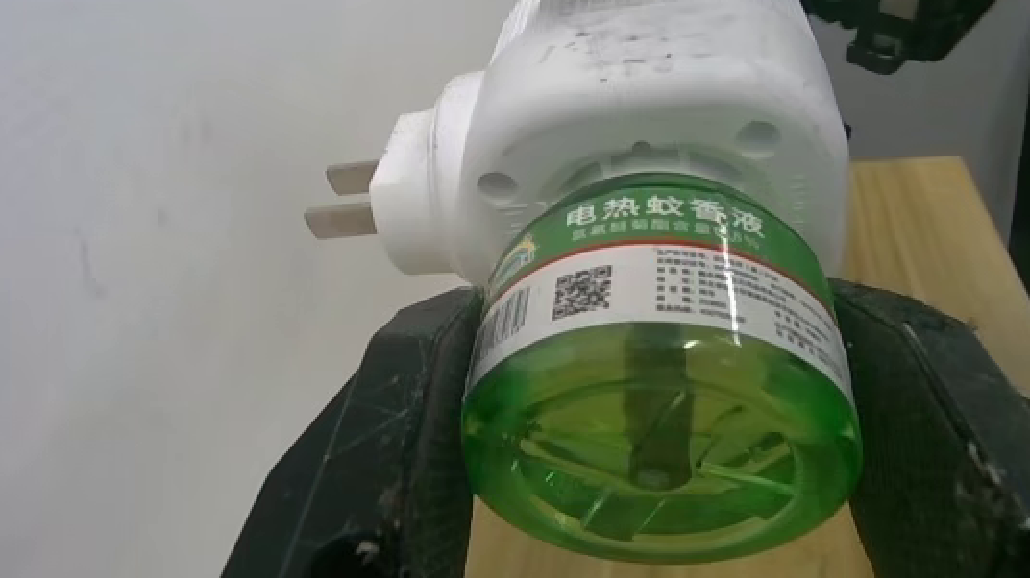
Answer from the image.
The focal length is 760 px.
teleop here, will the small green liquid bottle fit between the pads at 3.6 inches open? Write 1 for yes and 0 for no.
1
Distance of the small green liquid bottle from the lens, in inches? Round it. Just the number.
3
